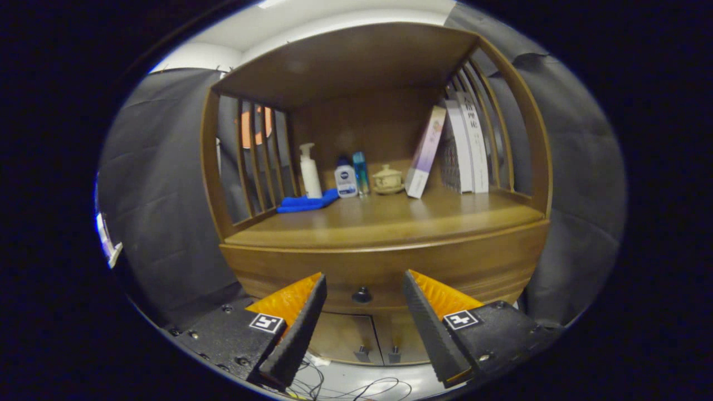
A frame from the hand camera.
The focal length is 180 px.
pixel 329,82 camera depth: 35.6 centimeters
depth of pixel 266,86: 28.7 centimeters
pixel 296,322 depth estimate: 7.0 centimeters
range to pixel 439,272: 18.1 centimeters
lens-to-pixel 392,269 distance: 18.9 centimeters
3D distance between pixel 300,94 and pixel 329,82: 10.0 centimeters
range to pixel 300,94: 39.8 centimeters
